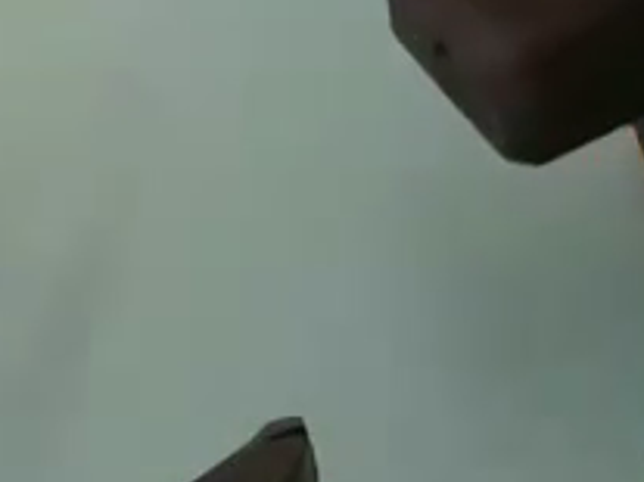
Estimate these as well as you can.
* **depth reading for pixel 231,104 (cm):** 35.6
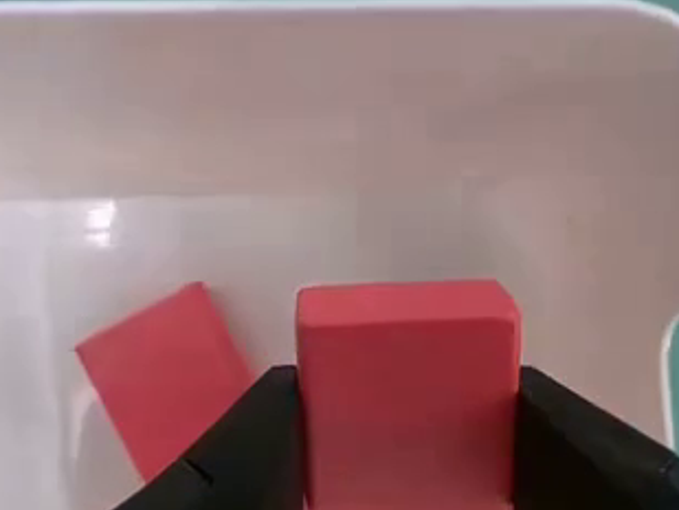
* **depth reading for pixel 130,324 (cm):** 14.6
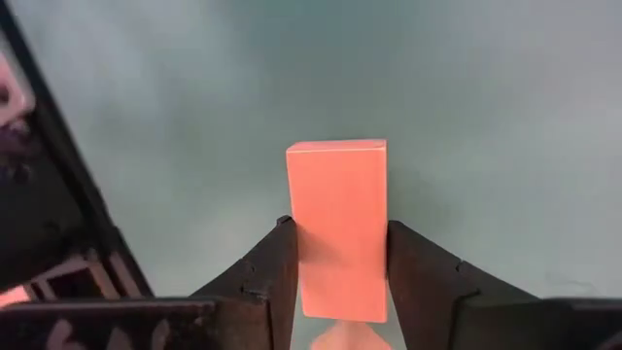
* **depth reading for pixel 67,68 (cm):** 13.7
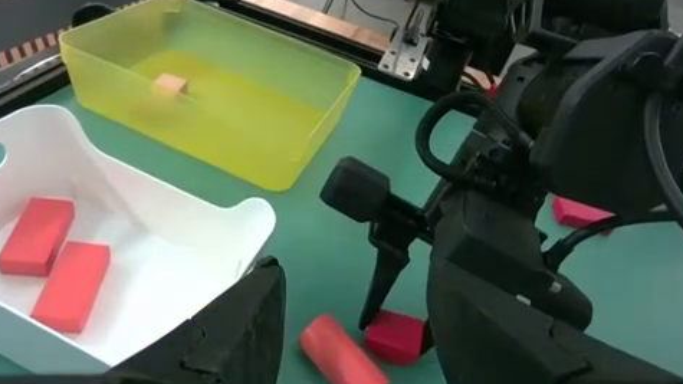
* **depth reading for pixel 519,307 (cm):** 8.1
